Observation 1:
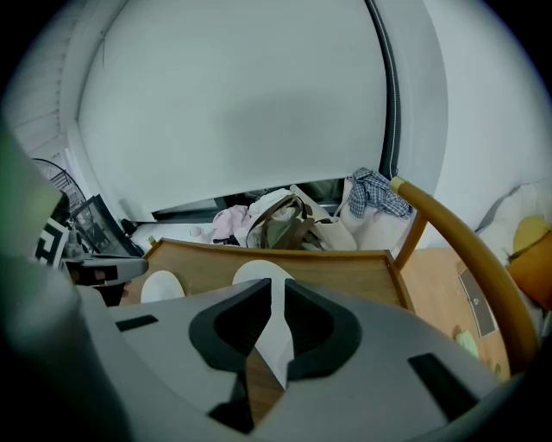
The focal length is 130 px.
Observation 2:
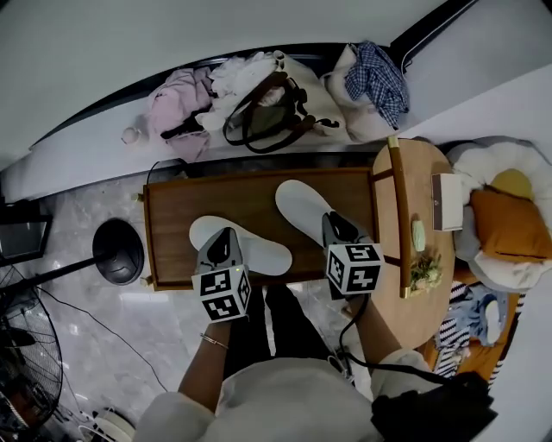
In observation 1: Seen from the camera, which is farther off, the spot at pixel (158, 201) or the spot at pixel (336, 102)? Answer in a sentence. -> In terms of distance to the camera, between the spot at pixel (158, 201) and the spot at pixel (336, 102) the larger belongs to the spot at pixel (158, 201).
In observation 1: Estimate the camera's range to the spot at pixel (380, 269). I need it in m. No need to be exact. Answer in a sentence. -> From where the picture was taken, the spot at pixel (380, 269) is about 0.18 m away.
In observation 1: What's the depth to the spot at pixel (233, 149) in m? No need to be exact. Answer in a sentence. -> The spot at pixel (233, 149) lies at roughly 0.53 m from the camera.
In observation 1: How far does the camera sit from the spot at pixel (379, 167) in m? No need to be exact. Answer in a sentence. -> From the lens, the spot at pixel (379, 167) is about 0.50 m away.
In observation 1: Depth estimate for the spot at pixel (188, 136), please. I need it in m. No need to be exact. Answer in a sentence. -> The distance between the lens and the spot at pixel (188, 136) is 0.50 m.
